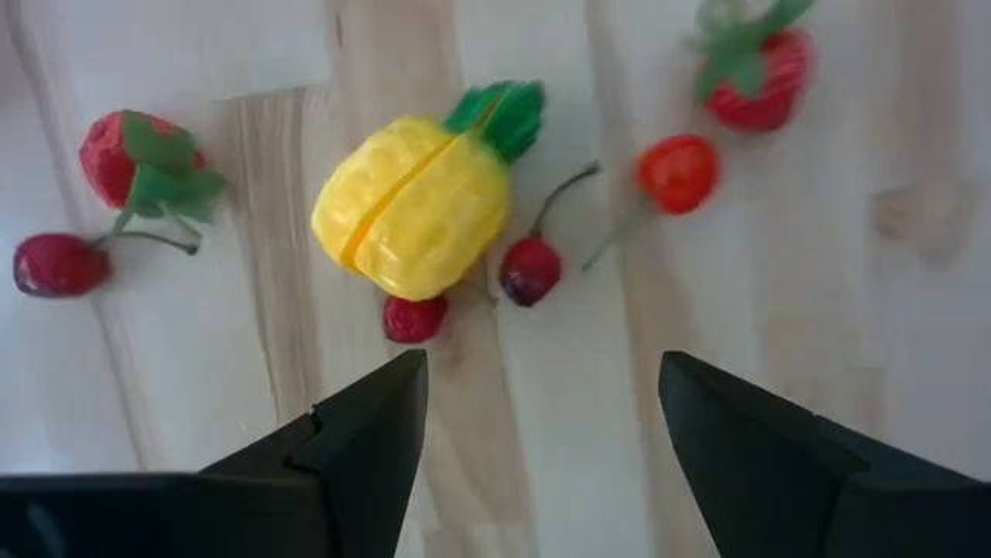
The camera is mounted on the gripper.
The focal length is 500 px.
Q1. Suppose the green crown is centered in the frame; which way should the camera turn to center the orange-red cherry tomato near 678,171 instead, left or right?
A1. right

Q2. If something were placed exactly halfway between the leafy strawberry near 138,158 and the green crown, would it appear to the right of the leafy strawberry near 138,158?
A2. yes

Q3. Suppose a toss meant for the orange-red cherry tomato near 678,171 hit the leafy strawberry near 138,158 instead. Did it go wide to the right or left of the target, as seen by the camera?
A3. left

